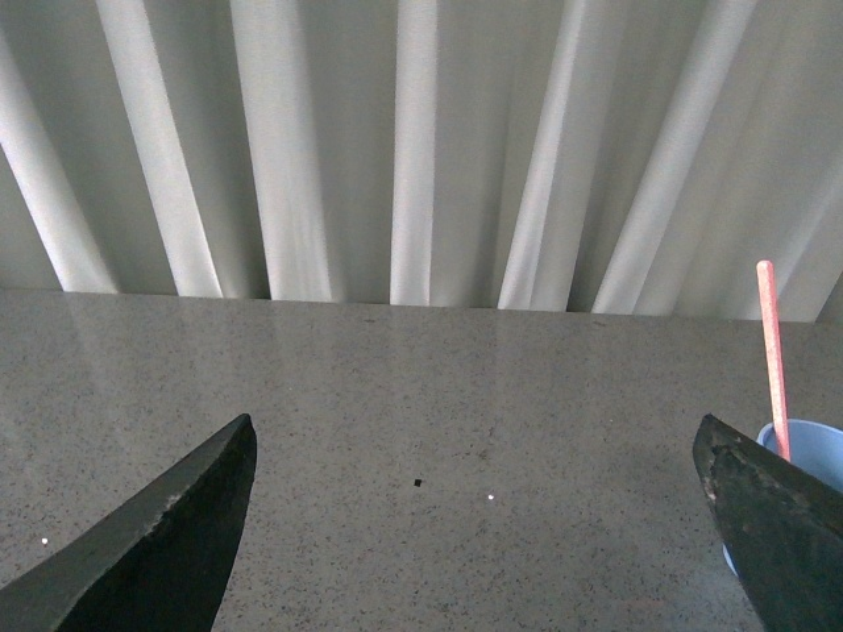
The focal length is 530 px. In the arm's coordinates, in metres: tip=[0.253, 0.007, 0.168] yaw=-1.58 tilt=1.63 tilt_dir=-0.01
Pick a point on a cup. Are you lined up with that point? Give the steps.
Cup: at (805, 449)
Spot straight below the gripper: below the image
Gap right in the image ≈ 0.255 m
Gap up in the image ≈ 0.195 m
Image right, in the arm's axes = (cos(yaw), sin(yaw)) = (cos(-1.58), sin(-1.58)) = (-0.009, -1.000)
Image up, in the arm's axes = (-sin(yaw), cos(yaw)) = (1.000, -0.009)
Move = gap right × image right + gap up × image up = 0.255 × (-0.009, -1.000) + 0.195 × (1.000, -0.009) = (0.193, -0.257) m
Goal = tip + move = (0.253, 0.007) + (0.193, -0.257) = (0.446, -0.250) m
Distance to move = √(0.193² + (-0.257)²) = 0.321 m
Lined up (within 0.02 m)? 0.321 ≥ 0.02, so no
